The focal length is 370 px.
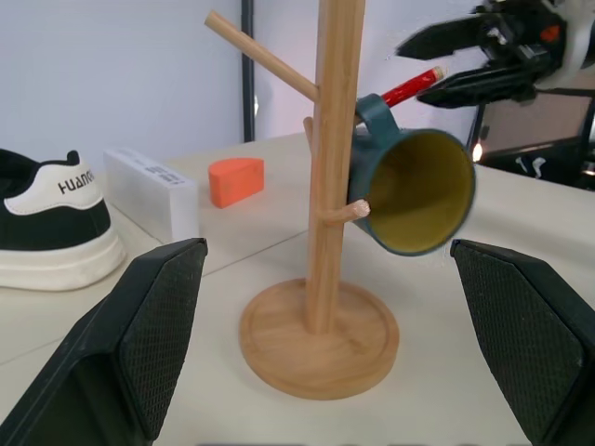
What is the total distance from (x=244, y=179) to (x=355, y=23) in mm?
363

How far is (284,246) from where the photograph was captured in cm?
40.7

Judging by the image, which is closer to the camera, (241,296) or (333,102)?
(333,102)

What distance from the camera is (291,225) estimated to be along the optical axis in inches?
17.86

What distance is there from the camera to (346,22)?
177mm

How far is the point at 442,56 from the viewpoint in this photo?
0.287 m

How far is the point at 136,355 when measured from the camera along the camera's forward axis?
6.1 cm

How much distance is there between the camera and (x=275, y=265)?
1.219 feet

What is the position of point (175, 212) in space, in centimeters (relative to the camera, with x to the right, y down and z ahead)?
(-12.6, -1.3, 37.8)

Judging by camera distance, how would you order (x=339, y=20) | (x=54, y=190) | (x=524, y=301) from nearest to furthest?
(x=524, y=301) → (x=339, y=20) → (x=54, y=190)

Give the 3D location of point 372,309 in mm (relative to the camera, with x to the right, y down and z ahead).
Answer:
(61, 69, 301)

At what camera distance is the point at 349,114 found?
20.1 cm

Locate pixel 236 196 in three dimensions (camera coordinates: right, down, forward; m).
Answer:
(-0.086, -0.040, 0.517)

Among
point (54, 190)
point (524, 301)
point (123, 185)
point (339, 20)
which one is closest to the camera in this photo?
point (524, 301)

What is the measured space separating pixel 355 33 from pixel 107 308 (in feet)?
0.564

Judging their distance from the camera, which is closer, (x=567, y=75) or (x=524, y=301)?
(x=524, y=301)

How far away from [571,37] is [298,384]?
27.8 cm

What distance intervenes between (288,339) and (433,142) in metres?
0.168

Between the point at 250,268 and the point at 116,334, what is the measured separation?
12.25 inches

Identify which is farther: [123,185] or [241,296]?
[123,185]

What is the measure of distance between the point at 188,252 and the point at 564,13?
27.4cm

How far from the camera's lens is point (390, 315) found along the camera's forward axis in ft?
0.972

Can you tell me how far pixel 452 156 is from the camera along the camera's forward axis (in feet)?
0.745
